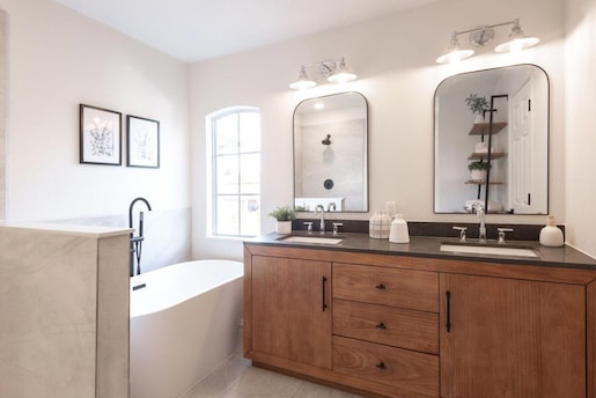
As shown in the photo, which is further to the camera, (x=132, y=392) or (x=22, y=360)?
(x=132, y=392)

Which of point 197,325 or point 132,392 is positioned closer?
point 132,392

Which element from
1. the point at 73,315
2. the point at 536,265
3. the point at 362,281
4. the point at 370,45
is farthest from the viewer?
the point at 370,45

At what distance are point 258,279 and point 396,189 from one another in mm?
1251

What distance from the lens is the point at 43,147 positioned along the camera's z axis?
2.08 meters

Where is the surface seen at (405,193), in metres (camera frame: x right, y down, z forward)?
(0.82, -0.04, 2.39)

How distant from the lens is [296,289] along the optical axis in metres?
2.02

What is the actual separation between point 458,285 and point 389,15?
6.69 ft

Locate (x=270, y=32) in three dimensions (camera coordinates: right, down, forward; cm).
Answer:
(-24, -142, 267)

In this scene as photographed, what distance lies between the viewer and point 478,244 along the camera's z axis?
6.66 feet

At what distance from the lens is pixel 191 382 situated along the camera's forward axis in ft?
6.36

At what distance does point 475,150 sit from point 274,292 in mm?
1713

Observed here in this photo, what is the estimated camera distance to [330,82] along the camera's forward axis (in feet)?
8.68

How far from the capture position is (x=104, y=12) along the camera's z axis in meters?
2.30

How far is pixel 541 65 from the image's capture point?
2054 millimetres

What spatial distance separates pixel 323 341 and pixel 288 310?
0.29 m

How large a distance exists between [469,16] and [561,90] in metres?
0.78

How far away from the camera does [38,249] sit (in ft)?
4.22

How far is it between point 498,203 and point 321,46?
184 centimetres

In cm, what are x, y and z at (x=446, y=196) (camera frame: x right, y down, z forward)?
(107, -2, 227)

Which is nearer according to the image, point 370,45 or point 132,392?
point 132,392

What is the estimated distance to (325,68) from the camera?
251cm

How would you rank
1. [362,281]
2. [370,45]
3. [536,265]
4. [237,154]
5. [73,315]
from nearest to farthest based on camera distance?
[73,315]
[536,265]
[362,281]
[370,45]
[237,154]
